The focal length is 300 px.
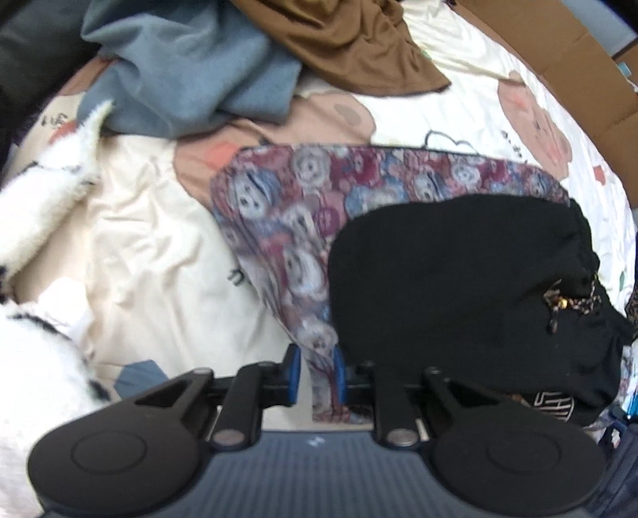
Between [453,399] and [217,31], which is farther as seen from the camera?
[217,31]

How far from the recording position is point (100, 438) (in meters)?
0.046

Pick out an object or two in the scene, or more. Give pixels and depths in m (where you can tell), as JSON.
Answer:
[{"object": "patterned garment", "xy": [278, 199]}, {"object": "cream cartoon-print bedsheet", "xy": [151, 247], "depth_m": 0.235}, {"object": "blue-grey garment", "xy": [187, 67], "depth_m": 0.213}, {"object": "black garment", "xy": [458, 287]}]

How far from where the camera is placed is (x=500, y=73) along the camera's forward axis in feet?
1.158

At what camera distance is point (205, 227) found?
0.811ft

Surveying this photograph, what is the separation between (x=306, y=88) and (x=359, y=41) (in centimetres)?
10.0

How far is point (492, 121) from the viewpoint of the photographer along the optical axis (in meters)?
0.329

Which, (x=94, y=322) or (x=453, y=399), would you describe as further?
(x=94, y=322)

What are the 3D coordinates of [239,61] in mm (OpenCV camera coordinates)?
(-76, -203, 221)

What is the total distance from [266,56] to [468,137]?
0.257 m

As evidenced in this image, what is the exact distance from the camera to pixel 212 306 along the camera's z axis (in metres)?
0.243

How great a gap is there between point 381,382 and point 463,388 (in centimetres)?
2.6

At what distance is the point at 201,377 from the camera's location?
3.39 inches

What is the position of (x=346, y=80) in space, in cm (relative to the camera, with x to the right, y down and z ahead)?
(2.9, -21.3, 27.3)

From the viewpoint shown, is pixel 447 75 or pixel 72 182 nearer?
pixel 72 182

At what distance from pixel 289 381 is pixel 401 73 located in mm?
367

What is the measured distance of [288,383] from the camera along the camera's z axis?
9.5 centimetres

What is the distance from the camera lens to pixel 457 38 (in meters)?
0.345
